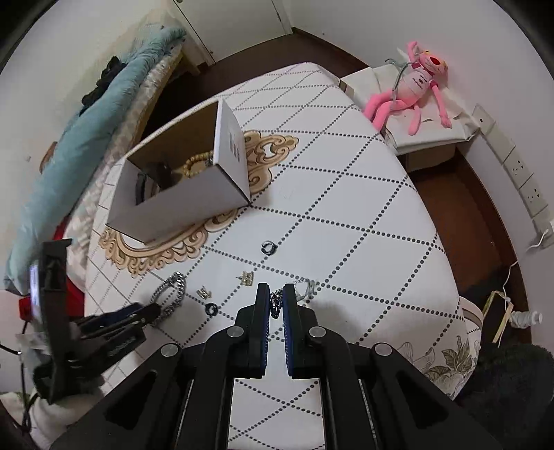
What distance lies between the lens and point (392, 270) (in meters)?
0.160

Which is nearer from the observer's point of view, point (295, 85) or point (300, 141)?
point (300, 141)

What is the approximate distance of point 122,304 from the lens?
0.811 ft

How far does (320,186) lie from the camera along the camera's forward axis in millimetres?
211

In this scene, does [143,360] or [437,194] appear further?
[437,194]

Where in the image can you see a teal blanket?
(87, 138)

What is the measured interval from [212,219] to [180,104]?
5.552 feet

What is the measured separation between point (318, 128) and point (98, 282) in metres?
0.442

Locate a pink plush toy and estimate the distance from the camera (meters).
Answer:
(416, 90), 0.441 meters

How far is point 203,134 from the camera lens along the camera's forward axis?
25.8cm

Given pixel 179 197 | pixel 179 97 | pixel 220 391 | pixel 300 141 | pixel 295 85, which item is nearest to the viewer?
pixel 220 391

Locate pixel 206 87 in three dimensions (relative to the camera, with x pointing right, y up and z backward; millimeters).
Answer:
(-557, 1190, -1356)

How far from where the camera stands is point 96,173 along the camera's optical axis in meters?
0.448

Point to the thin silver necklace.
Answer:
[308,289]

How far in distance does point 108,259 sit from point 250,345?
0.369 m

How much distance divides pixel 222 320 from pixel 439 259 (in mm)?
211

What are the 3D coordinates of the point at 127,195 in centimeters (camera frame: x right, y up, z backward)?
(-21.1, 5.8, -24.8)

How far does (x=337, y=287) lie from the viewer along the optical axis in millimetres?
172

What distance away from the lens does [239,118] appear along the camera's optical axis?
29.9 centimetres

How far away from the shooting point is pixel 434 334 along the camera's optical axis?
12.7cm
